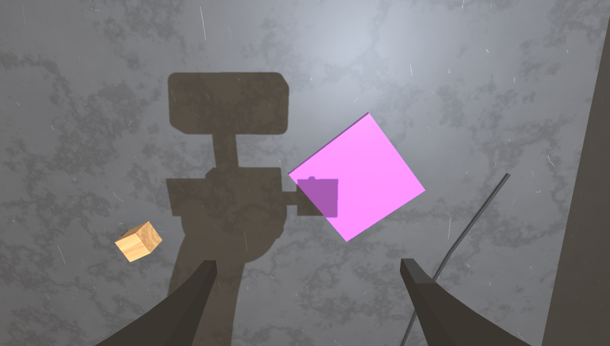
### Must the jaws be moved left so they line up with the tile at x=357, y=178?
No.

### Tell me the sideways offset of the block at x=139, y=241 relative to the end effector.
Left: 188 mm.

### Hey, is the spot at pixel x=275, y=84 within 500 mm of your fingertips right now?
Yes.

